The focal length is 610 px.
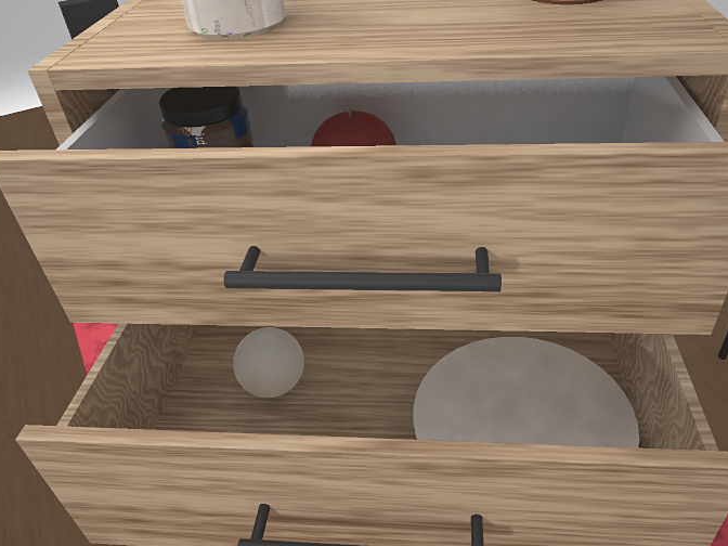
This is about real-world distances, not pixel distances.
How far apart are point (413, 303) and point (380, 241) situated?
0.185 feet

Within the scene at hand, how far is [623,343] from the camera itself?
572mm

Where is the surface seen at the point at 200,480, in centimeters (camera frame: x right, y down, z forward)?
(-11.1, 14.1, 41.7)

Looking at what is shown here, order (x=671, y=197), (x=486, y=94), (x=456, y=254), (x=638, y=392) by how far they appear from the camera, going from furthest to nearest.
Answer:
(x=486, y=94), (x=638, y=392), (x=456, y=254), (x=671, y=197)

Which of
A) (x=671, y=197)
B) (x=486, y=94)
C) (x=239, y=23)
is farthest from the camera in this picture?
(x=486, y=94)

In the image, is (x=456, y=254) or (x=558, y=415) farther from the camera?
(x=558, y=415)

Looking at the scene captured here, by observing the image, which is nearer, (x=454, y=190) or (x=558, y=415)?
(x=454, y=190)

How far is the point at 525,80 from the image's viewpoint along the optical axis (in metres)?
0.559

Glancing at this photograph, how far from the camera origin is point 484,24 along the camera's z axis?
0.462 metres

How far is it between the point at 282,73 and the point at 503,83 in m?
0.233

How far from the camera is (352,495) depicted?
0.410m

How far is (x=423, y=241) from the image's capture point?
38.2 centimetres

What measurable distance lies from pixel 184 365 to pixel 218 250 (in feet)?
0.895

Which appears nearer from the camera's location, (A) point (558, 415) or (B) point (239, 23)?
(B) point (239, 23)

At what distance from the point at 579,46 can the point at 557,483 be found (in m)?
0.291

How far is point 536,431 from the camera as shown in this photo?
53.4cm

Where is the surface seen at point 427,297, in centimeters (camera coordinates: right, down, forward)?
(4.3, 1.7, 41.1)

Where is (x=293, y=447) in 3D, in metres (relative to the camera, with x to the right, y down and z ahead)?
(-0.045, 0.110, 0.385)

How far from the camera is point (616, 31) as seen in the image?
0.429m

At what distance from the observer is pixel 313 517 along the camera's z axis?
0.433 m

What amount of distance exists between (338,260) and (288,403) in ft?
0.779

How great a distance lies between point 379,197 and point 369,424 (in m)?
0.269

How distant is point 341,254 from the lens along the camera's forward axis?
396mm
